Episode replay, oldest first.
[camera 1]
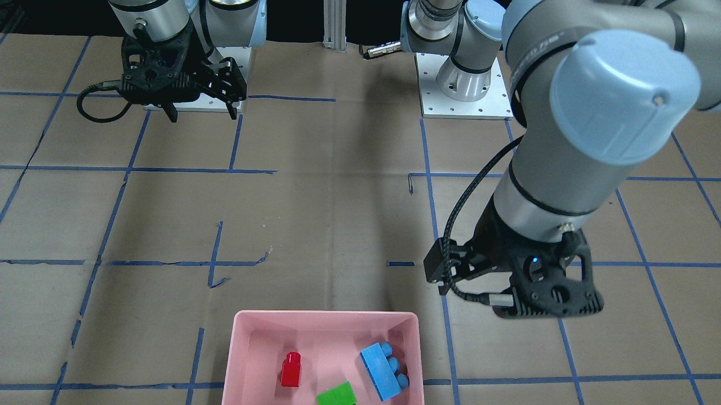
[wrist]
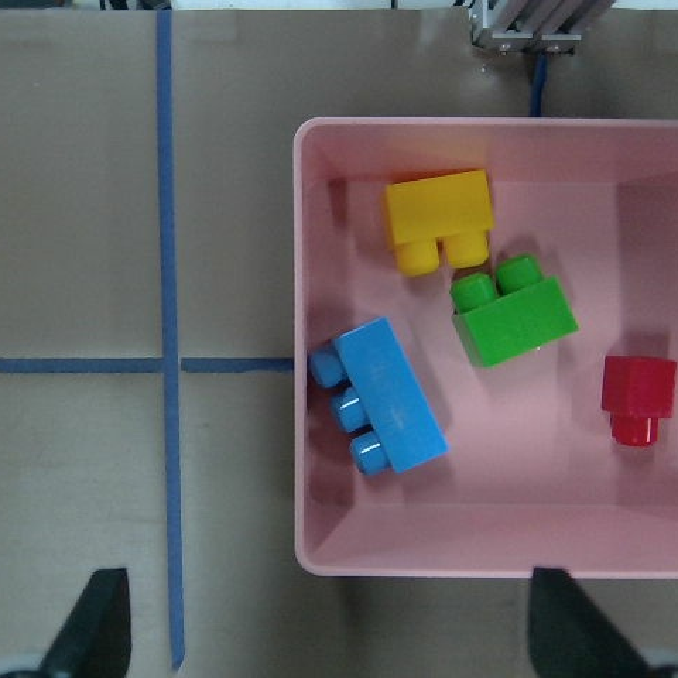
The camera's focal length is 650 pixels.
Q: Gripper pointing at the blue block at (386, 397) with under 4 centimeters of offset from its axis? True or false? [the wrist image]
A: False
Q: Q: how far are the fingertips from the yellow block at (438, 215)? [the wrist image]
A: Roughly 29.2 centimeters
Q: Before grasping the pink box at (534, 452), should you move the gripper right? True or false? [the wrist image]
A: True
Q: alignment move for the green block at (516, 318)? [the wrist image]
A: Right 13.0 centimeters, up 4.4 centimeters
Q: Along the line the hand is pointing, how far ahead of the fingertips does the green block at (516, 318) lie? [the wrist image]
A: Roughly 25.4 centimeters
